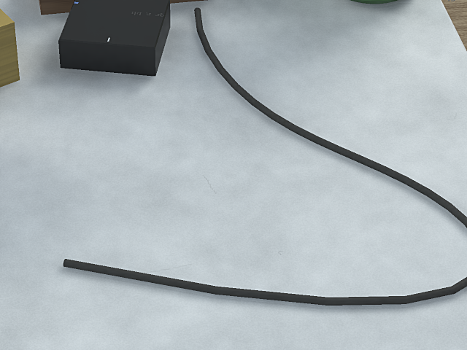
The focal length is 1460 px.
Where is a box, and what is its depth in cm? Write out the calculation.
Location: (115, 36)
Edge pixels: (59, 38), (166, 38)
Apparent size = 166 − 59 = 107 px
Physical size ≈ 7.0 cm
Depth = focal length × physical size / apparent size = 1460 × 7.0 / 107 = 95.5 cm
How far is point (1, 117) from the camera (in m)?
0.869
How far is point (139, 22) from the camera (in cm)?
91.1
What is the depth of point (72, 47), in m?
0.897
